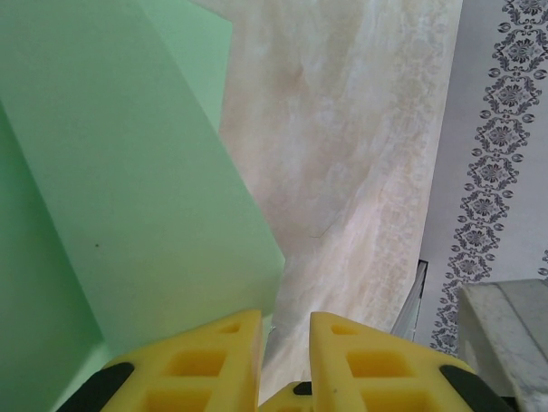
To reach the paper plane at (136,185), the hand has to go left.
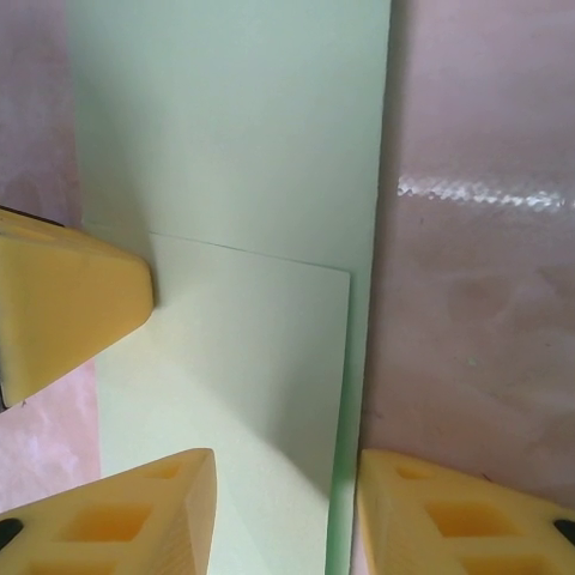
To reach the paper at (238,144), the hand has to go left.
